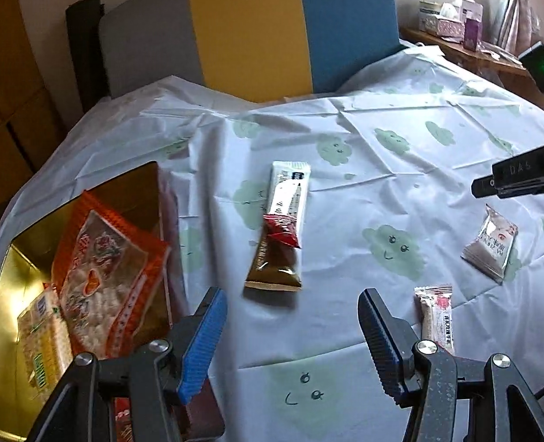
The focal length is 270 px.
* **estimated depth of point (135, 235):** 21.0 centimetres.
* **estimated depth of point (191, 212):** 29.4 centimetres.
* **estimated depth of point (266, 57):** 81.3 centimetres.
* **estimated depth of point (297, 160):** 33.0 centimetres.
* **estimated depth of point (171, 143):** 40.1 centimetres.
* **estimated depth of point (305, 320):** 19.6 centimetres.
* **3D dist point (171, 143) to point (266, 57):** 61.6 centimetres.
